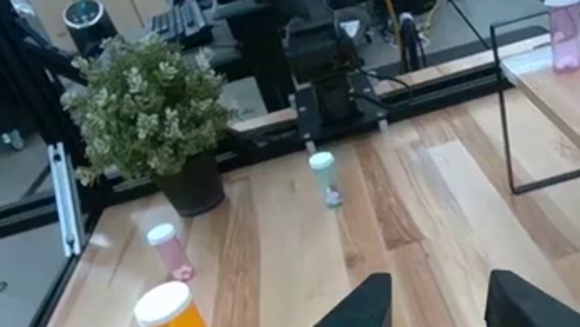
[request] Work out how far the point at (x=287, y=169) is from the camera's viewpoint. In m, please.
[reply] Somewhere near 0.751 meters.
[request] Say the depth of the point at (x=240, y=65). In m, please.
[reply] About 1.155 meters from the camera.
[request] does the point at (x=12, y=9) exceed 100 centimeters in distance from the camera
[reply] no
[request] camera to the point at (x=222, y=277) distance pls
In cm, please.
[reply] 57.6 centimeters, roughly.
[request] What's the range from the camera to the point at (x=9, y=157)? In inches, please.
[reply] Roughly 153.4 inches.
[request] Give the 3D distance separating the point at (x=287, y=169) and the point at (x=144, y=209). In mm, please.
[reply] Estimated: 205 millimeters.
